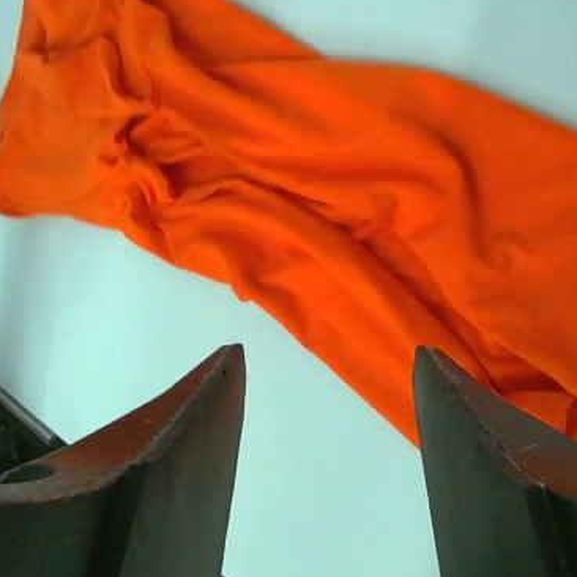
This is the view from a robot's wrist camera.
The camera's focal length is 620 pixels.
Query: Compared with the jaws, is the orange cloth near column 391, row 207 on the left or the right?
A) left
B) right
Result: B
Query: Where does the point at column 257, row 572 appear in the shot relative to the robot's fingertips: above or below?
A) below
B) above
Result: A
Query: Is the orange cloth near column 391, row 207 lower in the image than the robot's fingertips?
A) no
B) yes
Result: A
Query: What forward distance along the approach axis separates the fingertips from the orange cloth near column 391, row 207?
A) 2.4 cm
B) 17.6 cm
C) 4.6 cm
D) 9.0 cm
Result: B
